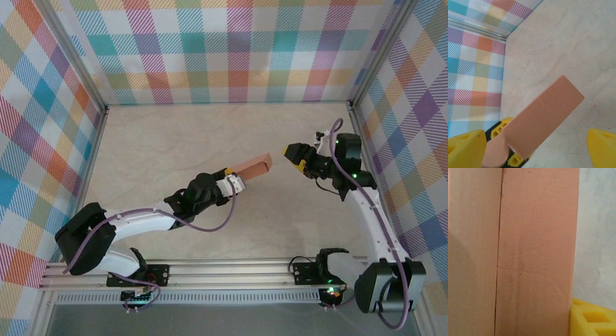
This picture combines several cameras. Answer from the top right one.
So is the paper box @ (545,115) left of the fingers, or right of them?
I'd say right.
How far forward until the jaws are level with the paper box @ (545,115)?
About 6 centimetres.
